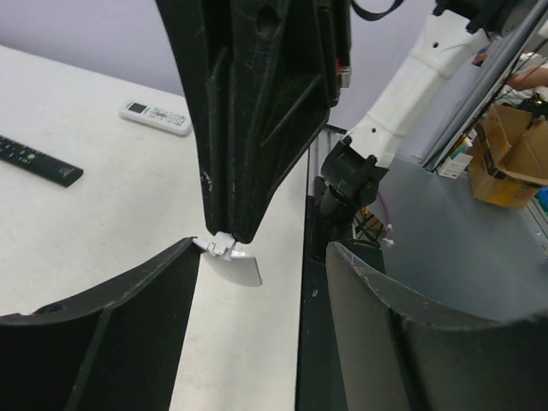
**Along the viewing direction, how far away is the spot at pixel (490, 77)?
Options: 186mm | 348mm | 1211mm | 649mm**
649mm

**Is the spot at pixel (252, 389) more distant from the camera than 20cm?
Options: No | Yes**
Yes

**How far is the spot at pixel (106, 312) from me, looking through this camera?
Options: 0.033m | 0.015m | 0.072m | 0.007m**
0.072m

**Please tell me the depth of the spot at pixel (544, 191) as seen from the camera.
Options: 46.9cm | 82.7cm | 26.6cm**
82.7cm

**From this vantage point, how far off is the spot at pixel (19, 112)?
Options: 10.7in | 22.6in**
22.6in

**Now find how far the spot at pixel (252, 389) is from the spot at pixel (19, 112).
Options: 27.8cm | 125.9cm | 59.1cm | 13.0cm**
59.1cm

